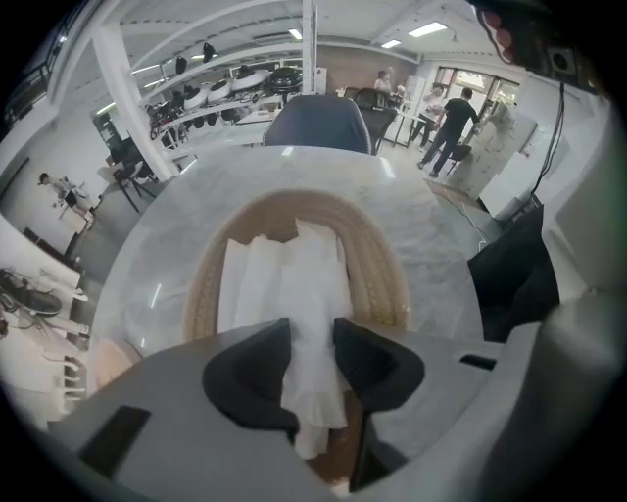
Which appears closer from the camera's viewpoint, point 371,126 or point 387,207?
point 387,207

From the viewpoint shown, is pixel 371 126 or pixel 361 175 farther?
pixel 371 126

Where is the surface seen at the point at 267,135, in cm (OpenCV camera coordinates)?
(-19.4, -49.2, 53.9)

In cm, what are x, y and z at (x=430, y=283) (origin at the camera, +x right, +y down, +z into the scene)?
(15.9, 4.8, 16.6)

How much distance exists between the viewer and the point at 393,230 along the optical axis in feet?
0.690

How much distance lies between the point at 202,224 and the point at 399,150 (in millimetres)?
3632

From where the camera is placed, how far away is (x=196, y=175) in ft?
0.971

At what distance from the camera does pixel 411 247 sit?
19.5 cm

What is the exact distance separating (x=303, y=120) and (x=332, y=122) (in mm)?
127

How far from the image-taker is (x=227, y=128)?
1.559m

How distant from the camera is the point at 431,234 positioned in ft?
0.684

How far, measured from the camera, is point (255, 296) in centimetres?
10.0

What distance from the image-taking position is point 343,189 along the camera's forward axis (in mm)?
254

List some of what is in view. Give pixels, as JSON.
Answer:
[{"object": "oval woven tissue box", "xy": [377, 266]}]

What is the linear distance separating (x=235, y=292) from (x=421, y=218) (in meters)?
0.294

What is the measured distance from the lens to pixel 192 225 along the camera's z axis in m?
0.215

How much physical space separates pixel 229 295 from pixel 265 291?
0.029 m
